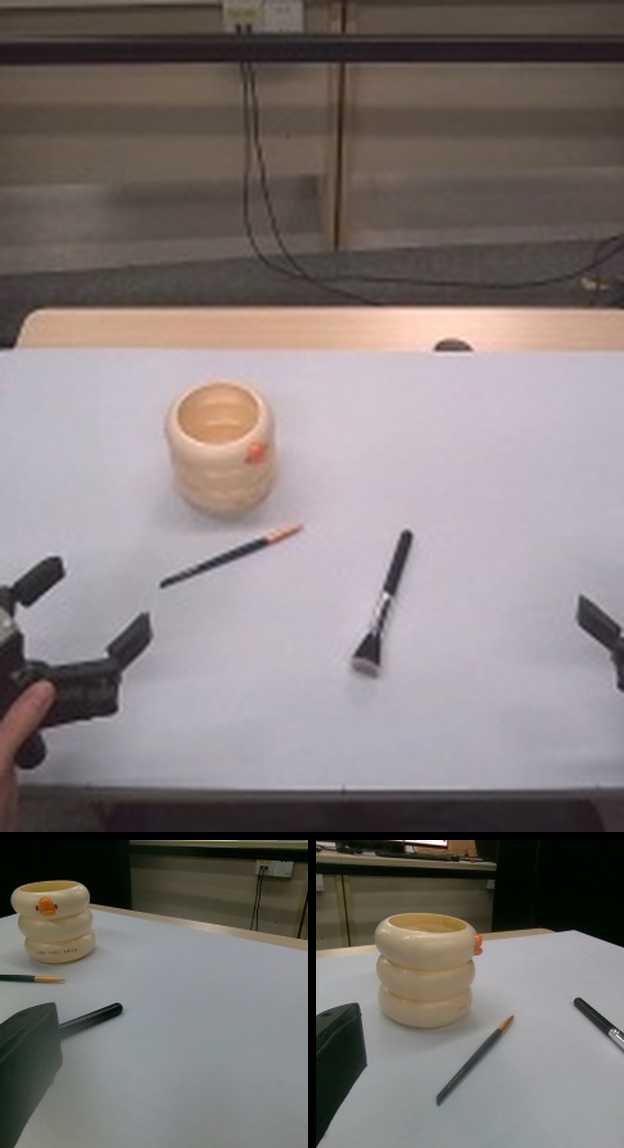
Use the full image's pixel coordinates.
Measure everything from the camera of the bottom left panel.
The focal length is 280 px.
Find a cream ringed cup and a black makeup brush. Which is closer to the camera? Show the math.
Cream ringed cup: pixel (53, 920), depth ≈ 36.1 cm
Black makeup brush: pixel (92, 1017), depth ≈ 27.4 cm
Compare the depths: 27.4 < 36.1
Closer to the camera: black makeup brush
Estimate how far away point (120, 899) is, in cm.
147.5
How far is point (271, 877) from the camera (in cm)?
137.5
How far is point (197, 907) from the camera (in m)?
1.635
